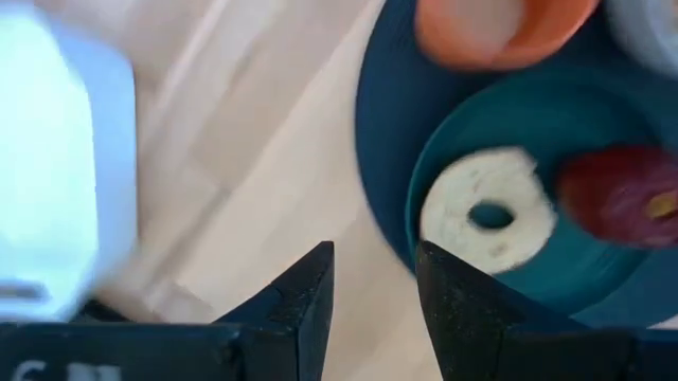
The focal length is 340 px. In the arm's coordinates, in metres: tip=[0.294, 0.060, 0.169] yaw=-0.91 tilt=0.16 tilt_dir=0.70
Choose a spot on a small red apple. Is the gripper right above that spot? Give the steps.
Small red apple: at (618, 181)
Going straight down, the gripper lands at: (356, 175)
Error right in the picture ≈ 0.158 m
Error up in the picture ≈ 0.008 m
Picture right, in the arm's axes = (cos(yaw), sin(yaw)) = (cos(-0.91), sin(-0.91)) = (0.614, -0.790)
Picture up, in the arm's axes = (-sin(yaw), cos(yaw)) = (0.790, 0.614)
Move = error right * picture right + error up * picture up = 0.158 * (0.614, -0.790) + 0.008 * (0.790, 0.614) = (0.103, -0.120) m
New position = tip + move = (0.294, 0.060) + (0.103, -0.120) = (0.397, -0.060) m
Length of the move = sqrt(0.103^2 + (-0.120)^2) = 0.158 m
Lined up (within 0.02 m)? 0.158 >= 0.02, so no
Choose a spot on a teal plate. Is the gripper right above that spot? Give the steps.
Teal plate: at (561, 112)
Going straight down, the gripper lands at: (356, 175)
Error right in the picture ≈ 0.158 m
Error up in the picture ≈ 0.051 m
Picture right, in the arm's axes = (cos(yaw), sin(yaw)) = (cos(-0.91), sin(-0.91)) = (0.614, -0.790)
Picture up, in the arm's axes = (-sin(yaw), cos(yaw)) = (0.790, 0.614)
Move = error right * picture right + error up * picture up = 0.158 * (0.614, -0.790) + 0.051 * (0.790, 0.614) = (0.137, -0.094) m
New position = tip + move = (0.294, 0.060) + (0.137, -0.094) = (0.431, -0.034) m
Length of the move = sqrt(0.137^2 + (-0.094)^2) = 0.166 m
Lined up (within 0.02 m)? 0.166 >= 0.02, so no
